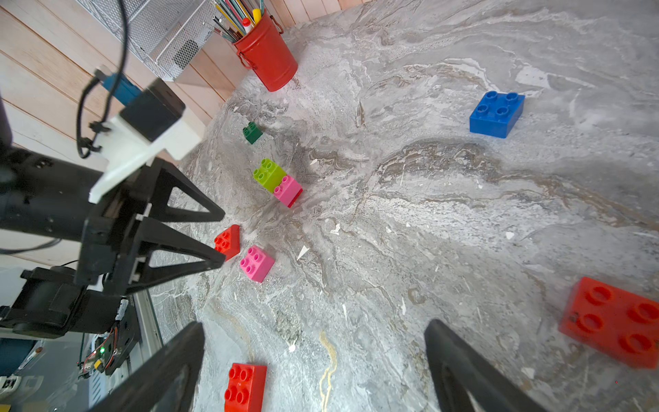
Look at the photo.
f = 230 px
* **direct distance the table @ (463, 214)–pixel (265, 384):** 9.8 inches
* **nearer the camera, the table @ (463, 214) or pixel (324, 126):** The table @ (463, 214)
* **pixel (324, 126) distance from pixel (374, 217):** 7.4 inches
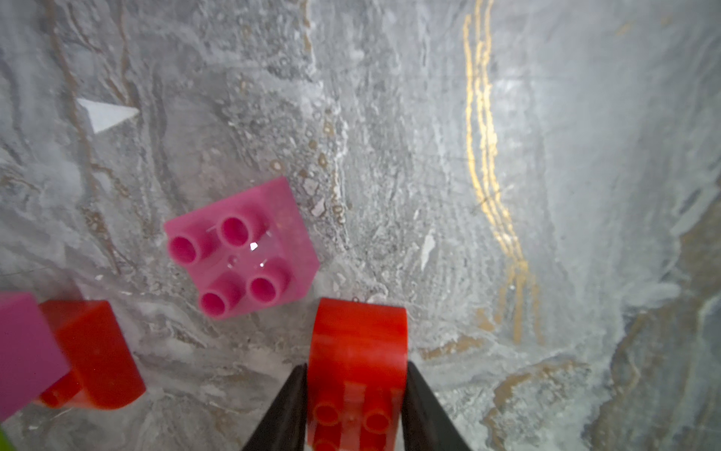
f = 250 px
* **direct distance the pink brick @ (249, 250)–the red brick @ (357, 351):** 1.7 inches
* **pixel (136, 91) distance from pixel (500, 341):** 5.6 inches
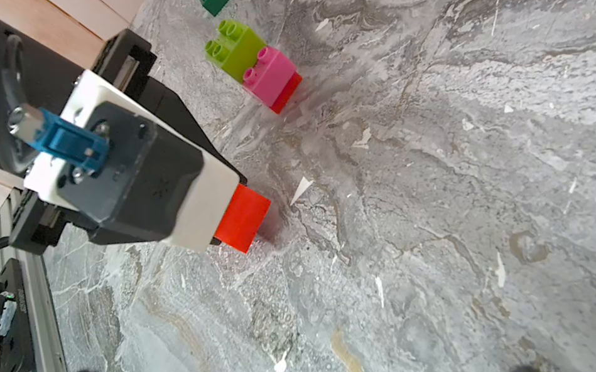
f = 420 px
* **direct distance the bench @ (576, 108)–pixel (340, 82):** 5.8 inches
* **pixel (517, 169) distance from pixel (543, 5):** 3.4 inches
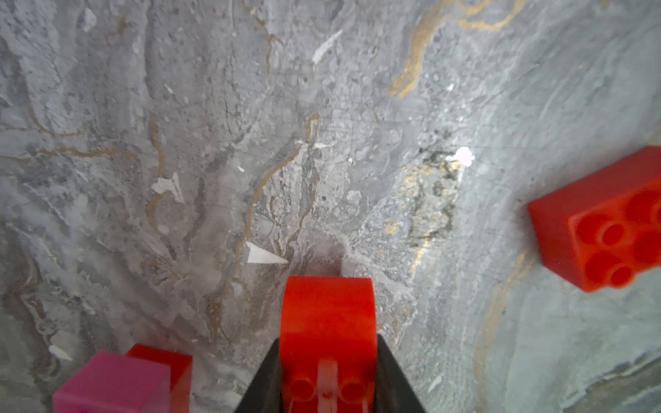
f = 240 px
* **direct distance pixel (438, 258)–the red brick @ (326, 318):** 2.3 inches
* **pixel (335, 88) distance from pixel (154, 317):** 5.2 inches
